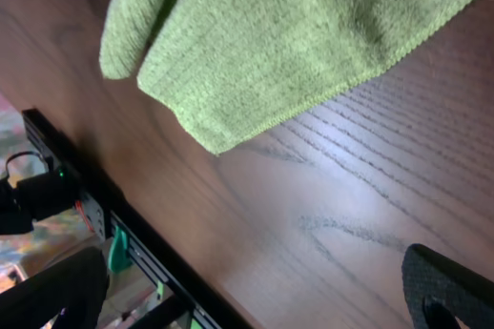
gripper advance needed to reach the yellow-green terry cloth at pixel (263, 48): 10.8 centimeters
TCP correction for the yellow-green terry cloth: right 0.8 centimeters and up 5.4 centimeters
